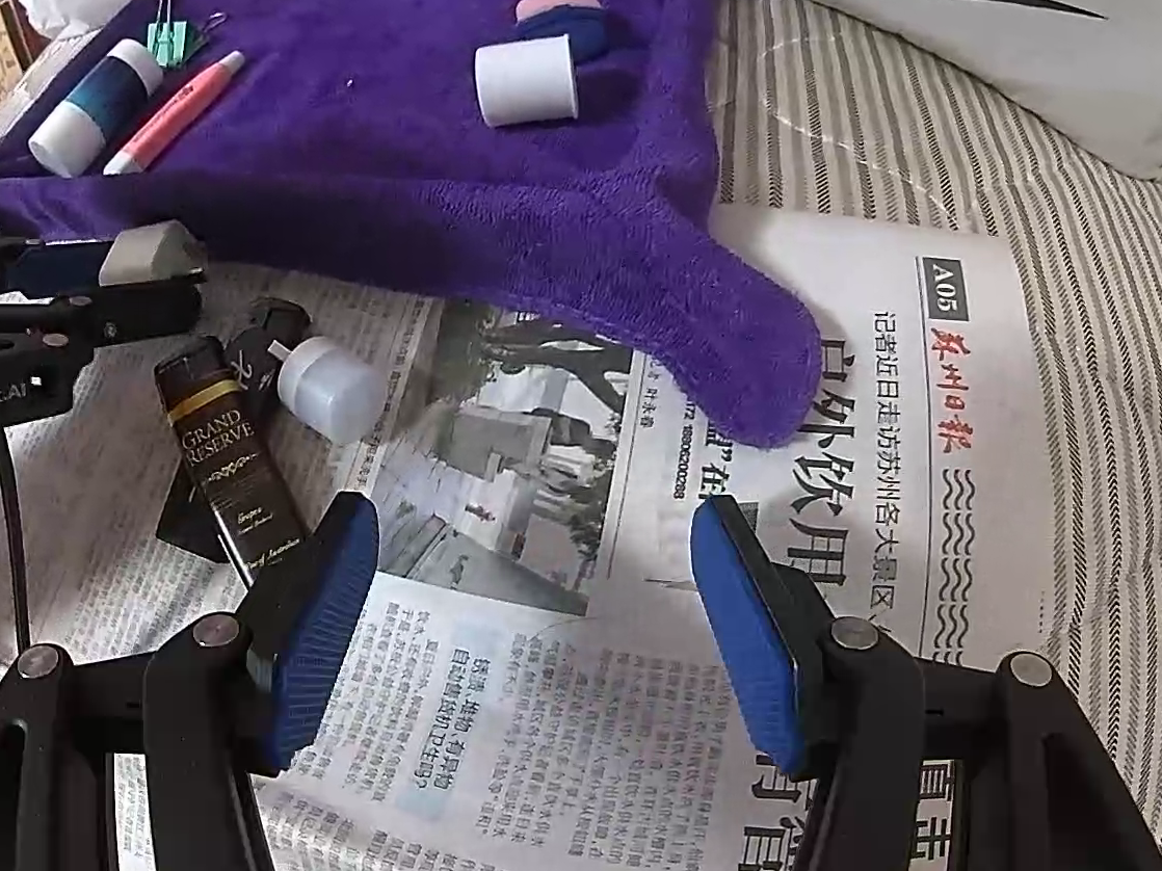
larger camera distance the small frosted white cap near (327,388) or the white cylinder near (524,83) - The white cylinder.
width of the small frosted white cap near (327,388) in scene - 29 millimeters.
